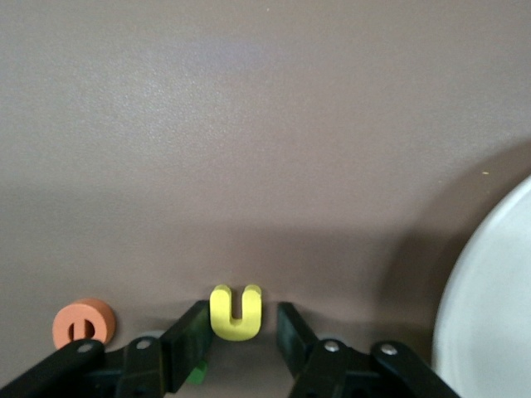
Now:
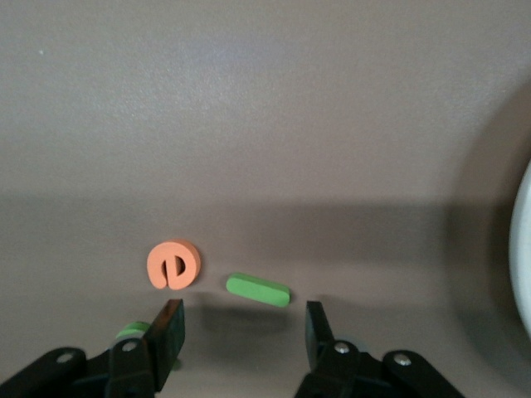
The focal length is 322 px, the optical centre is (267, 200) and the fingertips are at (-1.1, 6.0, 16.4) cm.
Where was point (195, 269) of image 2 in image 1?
[106, 333]
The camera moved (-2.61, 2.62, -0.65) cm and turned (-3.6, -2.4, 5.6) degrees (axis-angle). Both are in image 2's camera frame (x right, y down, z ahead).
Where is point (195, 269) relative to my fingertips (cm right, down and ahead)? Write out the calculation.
In image 1: (106, 333)
Lens distortion: small
Without the rotation = (106, 333) rotated by (3.6, 2.4, -5.6) degrees = (138, 321)
Shift in x = 138 - 195 = -57 px
Pixels from centre = 138 - 267 = -129 px
Depth = (focal length × move right - pixels from centre × move ahead) / shift = (322 × (-2.61) - (-129) × (-0.65)) / (-57) = (-840.42 - 83.85) / (-57) = -924.27 / (-57) = 16.2 cm
Right of the camera = (x - centre x) × depth / focal length = (195 - 267) × 16.2 / 322 = -3.6 cm
Down from the camera = (y - centre y) × depth / focal length = (269 - 200) × 16.2 / 322 = 3.5 cm
Offset = (right, down, depth) - fingertips = (-3.6, 3.5, 16.2) - (-1.1, 6.0, 16.4) = (-2.5, -2.5, -0.2) cm
Between the fingers? no
